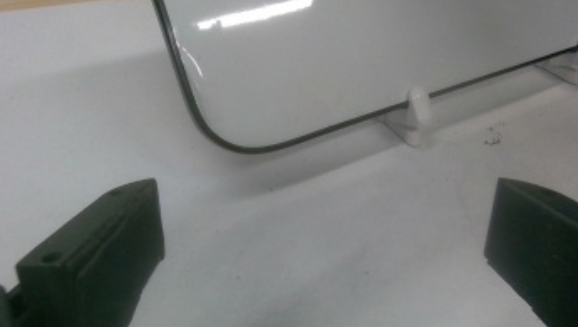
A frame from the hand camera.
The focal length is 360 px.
In this photo, of pixel (491, 140) and pixel (36, 195), the more distant one is pixel (491, 140).
The camera's distance to pixel (211, 319) comes out to 15 cm.
Relative to the camera, pixel (516, 270) sits at a depth of 9 cm.
Pixel (248, 213) appears at a camera distance of 18 cm.
